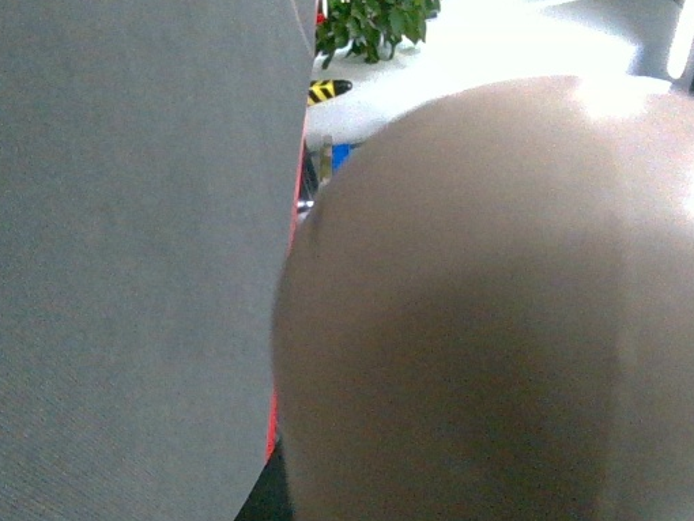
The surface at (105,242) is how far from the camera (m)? 0.351 m.
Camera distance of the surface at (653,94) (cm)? 6.8 cm.
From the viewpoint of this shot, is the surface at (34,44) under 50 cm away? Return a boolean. True
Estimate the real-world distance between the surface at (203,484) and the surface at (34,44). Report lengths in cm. 33.0 cm.
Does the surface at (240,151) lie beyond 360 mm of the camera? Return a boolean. True
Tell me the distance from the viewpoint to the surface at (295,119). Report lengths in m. 1.011 m.
